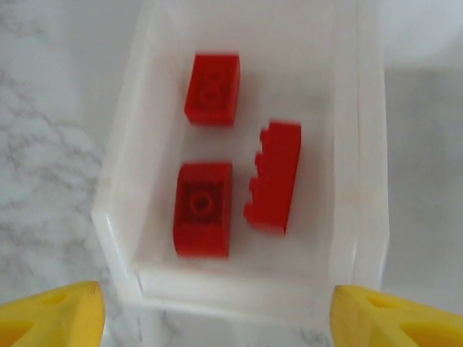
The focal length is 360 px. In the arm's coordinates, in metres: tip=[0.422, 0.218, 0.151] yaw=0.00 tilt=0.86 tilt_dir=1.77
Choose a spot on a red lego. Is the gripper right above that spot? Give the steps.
Red lego: at (214, 83)
Spot straight below the gripper: (260, 311)
Error right in the image ≈ -0.026 m
Error up in the image ≈ 0.144 m
Image right, in the arm's axes = (cos(yaw), sin(yaw)) = (cos(0.00), sin(0.00)) = (1.000, 0.000)
Image up, in the arm's axes = (-sin(yaw), cos(yaw)) = (0.000, 1.000)
Move = error right × image right + error up × image up = -0.026 × (1.000, 0.000) + 0.144 × (0.000, 1.000) = (-0.026, 0.144) m
Target = tip + move = (0.422, 0.218) + (-0.026, 0.144) = (0.396, 0.362) m
Distance to move = √((-0.026)² + 0.144²) = 0.146 m
Lined up (within 0.02 m)? 0.146 ≥ 0.02, so no
